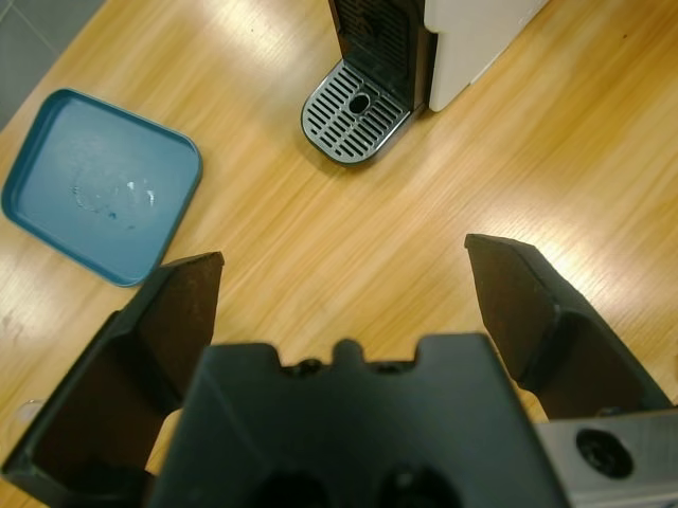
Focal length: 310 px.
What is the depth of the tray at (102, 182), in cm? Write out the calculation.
True size ≈ 17.0 cm
Edge pixels: (66, 254), (134, 115)
Size in the image = √((134 − 66)² + (254 − 115)²) = 155 px
Depth = focal length × true size ÷ size in the image = 310 × 17.0 ÷ 155 = 34.0 cm
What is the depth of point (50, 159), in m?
0.359
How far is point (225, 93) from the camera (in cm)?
33.1
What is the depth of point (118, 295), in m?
0.332
